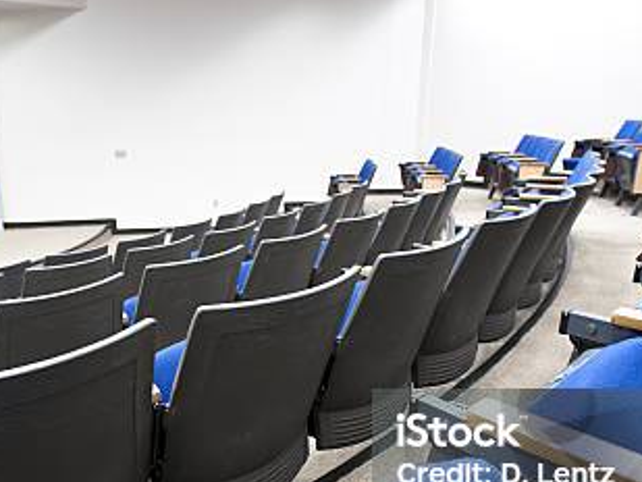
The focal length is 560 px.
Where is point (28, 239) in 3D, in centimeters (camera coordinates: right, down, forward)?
(-441, -1, 804)

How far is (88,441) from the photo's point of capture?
40.8 inches

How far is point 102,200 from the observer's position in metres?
9.10

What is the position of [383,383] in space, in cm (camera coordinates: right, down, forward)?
(20, 49, 190)

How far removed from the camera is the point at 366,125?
10000 millimetres

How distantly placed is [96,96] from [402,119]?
5.07 m

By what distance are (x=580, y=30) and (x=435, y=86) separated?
2199mm

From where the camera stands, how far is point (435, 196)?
4.13 metres

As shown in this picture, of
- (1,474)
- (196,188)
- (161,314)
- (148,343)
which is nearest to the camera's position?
(1,474)

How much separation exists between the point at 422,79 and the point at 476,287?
863 cm

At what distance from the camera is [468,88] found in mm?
10160

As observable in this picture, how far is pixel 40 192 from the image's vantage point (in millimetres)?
8805

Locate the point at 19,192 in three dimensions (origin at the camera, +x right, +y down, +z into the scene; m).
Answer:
(-4.88, -0.78, 8.71)

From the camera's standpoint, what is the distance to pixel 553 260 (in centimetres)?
382

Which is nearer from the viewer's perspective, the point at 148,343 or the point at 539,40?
the point at 148,343

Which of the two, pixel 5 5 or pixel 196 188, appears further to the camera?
pixel 196 188

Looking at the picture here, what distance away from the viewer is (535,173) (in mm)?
6574

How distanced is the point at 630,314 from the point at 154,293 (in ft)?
5.41

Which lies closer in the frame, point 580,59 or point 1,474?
point 1,474

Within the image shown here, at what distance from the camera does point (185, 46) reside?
29.9ft

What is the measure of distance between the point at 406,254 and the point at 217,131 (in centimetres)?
822

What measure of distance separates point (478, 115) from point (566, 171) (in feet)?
9.32

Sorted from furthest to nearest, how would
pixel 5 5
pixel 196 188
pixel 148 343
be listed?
pixel 196 188 → pixel 5 5 → pixel 148 343
